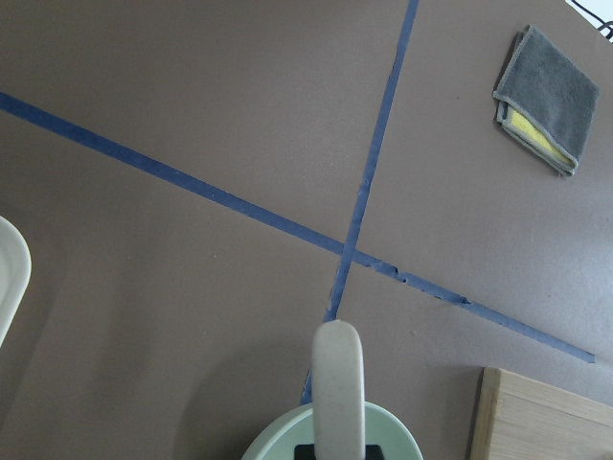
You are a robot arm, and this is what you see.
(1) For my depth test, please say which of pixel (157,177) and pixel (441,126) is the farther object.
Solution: pixel (441,126)
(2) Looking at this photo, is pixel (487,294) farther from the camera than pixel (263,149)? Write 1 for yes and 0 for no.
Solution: 1
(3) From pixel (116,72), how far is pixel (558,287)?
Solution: approximately 45.2 centimetres
